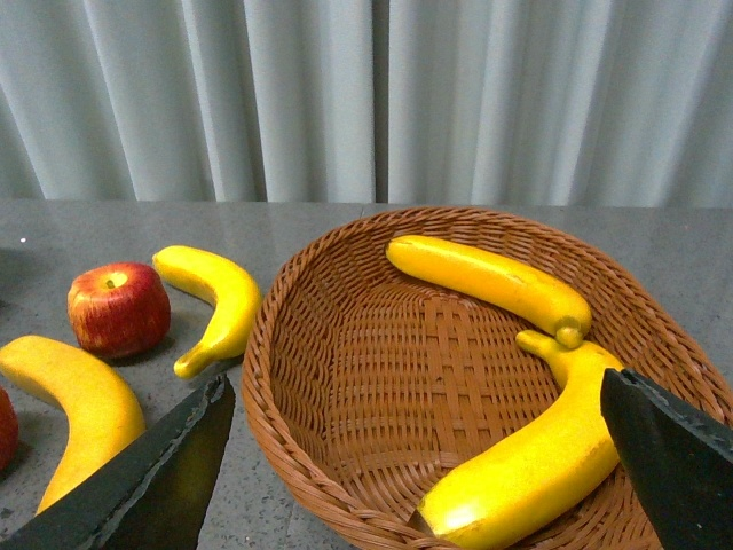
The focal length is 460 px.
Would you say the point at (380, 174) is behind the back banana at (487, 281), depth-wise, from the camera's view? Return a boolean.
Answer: True
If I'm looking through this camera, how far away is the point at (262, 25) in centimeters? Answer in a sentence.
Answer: As far as I can tell, the point at (262, 25) is 51.6 centimetres from the camera.
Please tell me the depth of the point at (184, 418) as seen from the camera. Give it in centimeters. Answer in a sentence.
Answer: The point at (184, 418) has a depth from the camera of 8.0 centimetres.
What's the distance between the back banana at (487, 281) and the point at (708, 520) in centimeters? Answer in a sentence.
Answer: In the real scene, the back banana at (487, 281) and the point at (708, 520) are separated by 29.5 centimetres, point to point.
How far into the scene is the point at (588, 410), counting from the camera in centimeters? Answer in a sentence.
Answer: The point at (588, 410) is at a depth of 23.4 centimetres.
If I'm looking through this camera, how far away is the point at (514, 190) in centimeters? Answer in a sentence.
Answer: From the viewpoint of this photo, the point at (514, 190) is 63.1 centimetres away.
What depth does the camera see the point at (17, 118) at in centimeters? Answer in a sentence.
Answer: From where the picture was taken, the point at (17, 118) is about 58.1 centimetres away.
